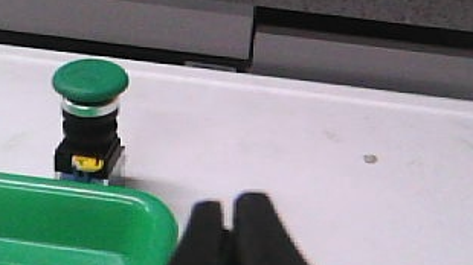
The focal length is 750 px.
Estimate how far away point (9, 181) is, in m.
0.379
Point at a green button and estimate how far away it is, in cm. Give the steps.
Location: (84, 81)
Edge pixels: (52, 82), (127, 82)
Size in pixels = 127 - 52 = 75 px
Physical size ≈ 3.7 cm
Depth = focal length × physical size / size in pixels = 750 × 3.7 / 75 = 37.0 cm
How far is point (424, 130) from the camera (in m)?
0.504
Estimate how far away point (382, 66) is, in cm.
54.8
